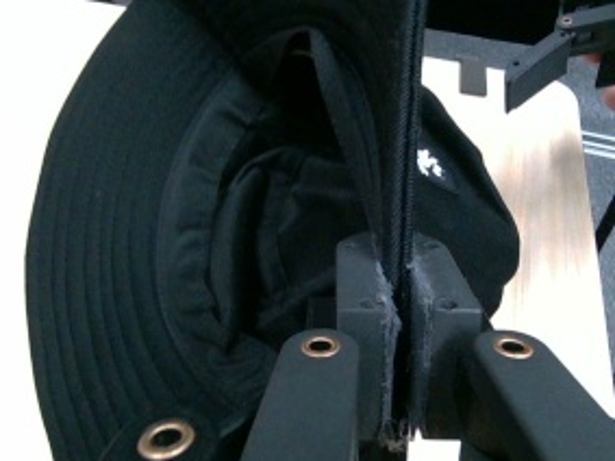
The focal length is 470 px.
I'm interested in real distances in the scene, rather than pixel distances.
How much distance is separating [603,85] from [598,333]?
13.9 centimetres

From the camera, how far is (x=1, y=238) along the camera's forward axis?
289 millimetres

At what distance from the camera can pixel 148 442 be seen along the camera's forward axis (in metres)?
0.056

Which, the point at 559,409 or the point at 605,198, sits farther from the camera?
the point at 605,198

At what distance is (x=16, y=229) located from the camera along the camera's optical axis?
29.2 centimetres

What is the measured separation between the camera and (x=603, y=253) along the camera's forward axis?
106.2cm

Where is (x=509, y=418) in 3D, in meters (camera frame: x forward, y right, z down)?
(0.056, 0.025, 0.023)

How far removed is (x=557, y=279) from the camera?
0.268 m

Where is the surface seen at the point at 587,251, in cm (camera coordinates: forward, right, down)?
(27.9, 17.4, 1.3)

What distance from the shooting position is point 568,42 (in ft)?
0.719

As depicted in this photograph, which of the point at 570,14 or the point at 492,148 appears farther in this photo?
the point at 492,148

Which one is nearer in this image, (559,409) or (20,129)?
(559,409)

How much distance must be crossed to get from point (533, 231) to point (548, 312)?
56 mm

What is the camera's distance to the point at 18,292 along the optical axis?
268 millimetres

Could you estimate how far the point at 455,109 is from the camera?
13.92 inches

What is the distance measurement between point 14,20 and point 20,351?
0.305 meters

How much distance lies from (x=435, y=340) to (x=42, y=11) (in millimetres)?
471
